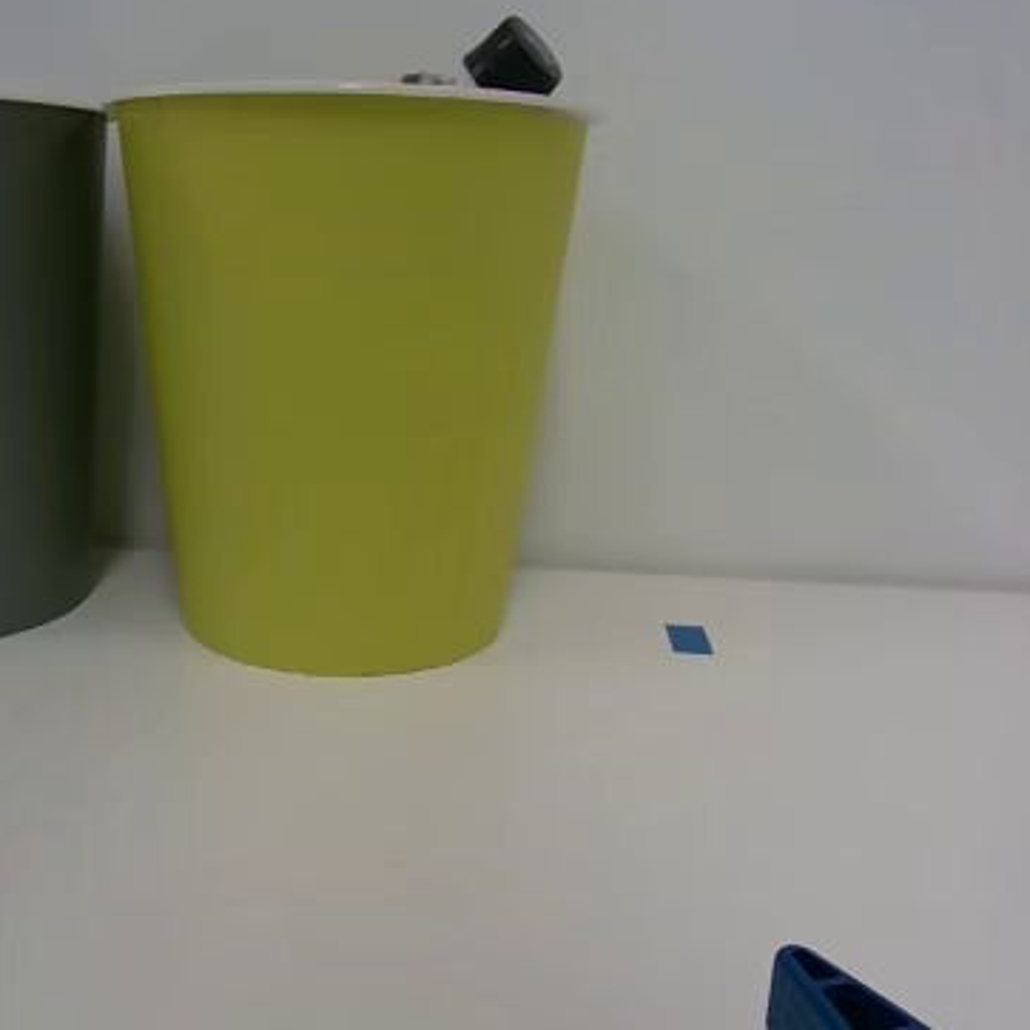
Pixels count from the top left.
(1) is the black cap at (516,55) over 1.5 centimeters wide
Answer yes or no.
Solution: yes
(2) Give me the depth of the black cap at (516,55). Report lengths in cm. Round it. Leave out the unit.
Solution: 40
